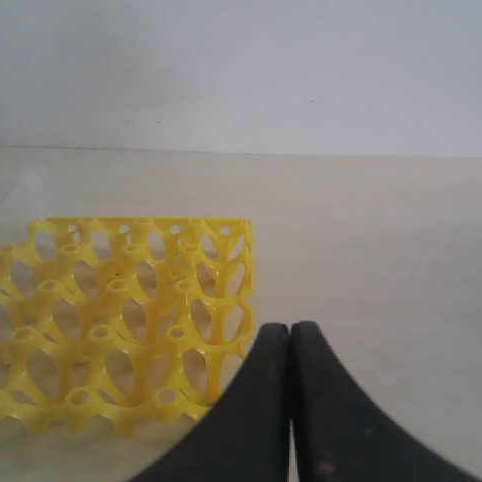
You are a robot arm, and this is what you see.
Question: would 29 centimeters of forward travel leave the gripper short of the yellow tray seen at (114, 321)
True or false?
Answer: false

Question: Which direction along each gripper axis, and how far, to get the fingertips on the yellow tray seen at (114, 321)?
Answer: Move 11.6 centimeters to the left, 11.3 centimeters down and 20.1 centimeters forward.

